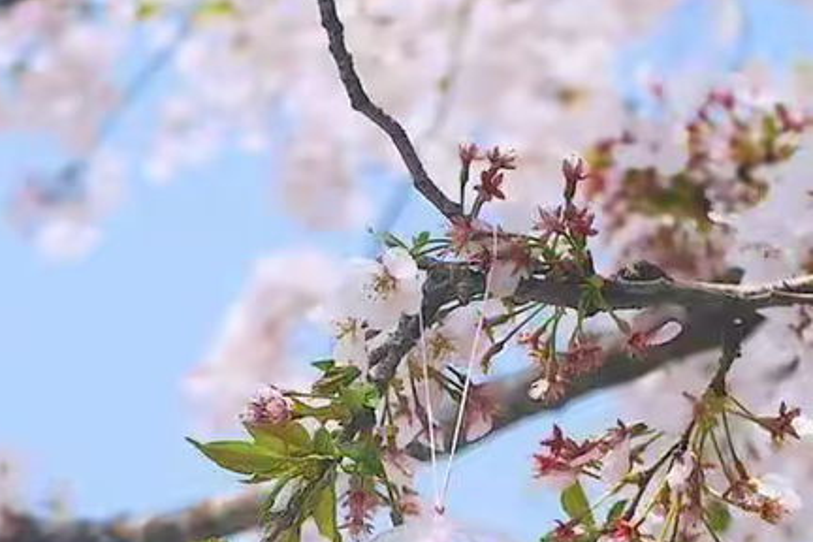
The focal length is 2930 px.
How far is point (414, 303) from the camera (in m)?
1.029
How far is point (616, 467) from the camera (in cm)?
110.6
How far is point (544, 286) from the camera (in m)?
1.003
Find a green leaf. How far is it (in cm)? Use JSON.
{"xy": [243, 456], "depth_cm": 100.0}
